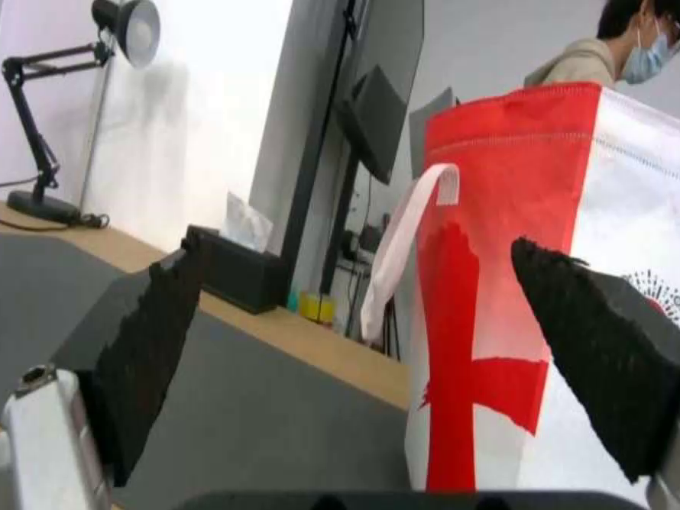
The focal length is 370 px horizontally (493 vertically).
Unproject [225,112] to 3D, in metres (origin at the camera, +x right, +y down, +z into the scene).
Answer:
(-0.314, -0.294, 1.009)

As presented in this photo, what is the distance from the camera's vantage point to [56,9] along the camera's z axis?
3.611 ft

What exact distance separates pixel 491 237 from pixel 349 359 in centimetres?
55.4

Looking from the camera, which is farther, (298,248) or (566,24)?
(566,24)

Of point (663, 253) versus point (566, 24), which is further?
point (566, 24)

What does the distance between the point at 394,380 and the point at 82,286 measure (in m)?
0.562

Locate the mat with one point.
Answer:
(257, 424)

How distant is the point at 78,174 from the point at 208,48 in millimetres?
490

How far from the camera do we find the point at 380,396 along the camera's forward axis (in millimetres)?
620

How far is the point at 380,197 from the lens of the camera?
2908 mm

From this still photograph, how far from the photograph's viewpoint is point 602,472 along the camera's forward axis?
20.0cm

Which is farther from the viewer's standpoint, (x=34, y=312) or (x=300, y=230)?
(x=300, y=230)

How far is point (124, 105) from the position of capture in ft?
3.583

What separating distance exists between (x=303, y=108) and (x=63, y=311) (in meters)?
0.821

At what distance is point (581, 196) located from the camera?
19.4 cm

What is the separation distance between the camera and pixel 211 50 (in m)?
1.021

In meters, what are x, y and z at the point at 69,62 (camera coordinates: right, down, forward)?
(-0.806, -0.429, 1.080)

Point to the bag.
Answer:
[512, 279]

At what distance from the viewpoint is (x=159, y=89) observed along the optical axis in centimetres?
106.2
